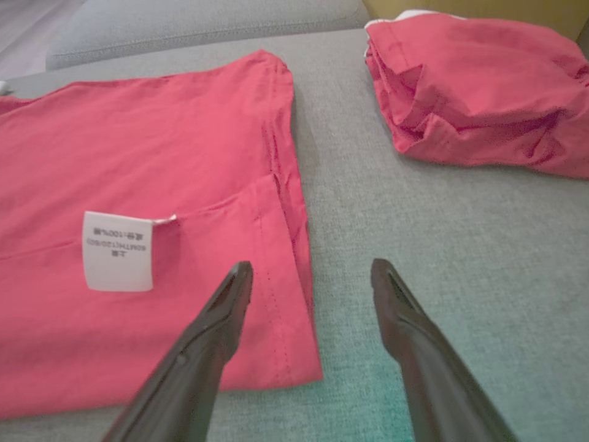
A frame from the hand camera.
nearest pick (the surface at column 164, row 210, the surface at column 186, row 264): The surface at column 186, row 264
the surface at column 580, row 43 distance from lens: 0.489 m
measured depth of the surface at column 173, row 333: 0.124 m
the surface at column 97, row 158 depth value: 0.196 m
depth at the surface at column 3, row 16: 2.008 m
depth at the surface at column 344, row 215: 0.161 m
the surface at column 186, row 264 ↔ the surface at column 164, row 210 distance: 0.040 m
